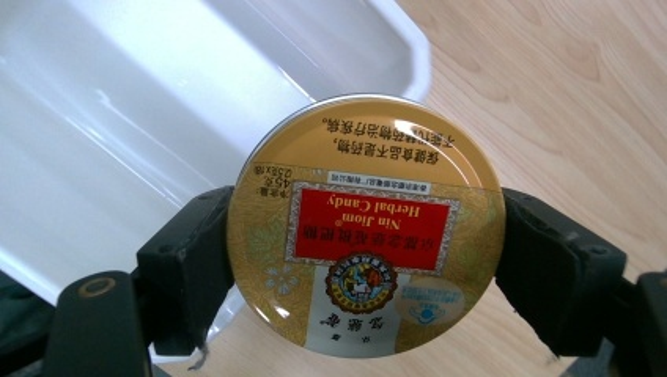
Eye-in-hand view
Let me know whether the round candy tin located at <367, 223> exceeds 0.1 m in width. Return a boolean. false
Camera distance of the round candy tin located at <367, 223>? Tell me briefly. Around 0.082 m.
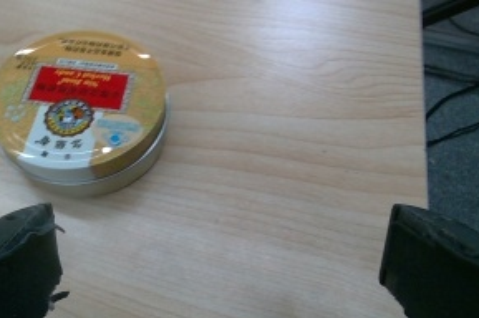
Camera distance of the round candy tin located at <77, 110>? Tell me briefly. Around 0.136 m.
